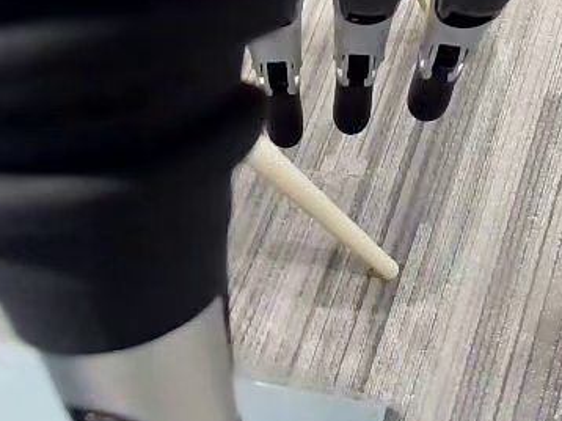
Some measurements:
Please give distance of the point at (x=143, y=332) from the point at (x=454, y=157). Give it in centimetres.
57.7

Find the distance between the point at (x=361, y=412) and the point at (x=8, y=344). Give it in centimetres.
33.1

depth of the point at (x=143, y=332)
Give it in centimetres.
5.6

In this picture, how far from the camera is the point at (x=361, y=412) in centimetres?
45.1

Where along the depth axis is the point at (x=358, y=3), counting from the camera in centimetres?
10.7

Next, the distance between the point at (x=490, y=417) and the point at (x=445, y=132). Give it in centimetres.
34.0

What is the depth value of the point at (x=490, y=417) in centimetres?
44.6

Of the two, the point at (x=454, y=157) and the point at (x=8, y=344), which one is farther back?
point at (x=454, y=157)

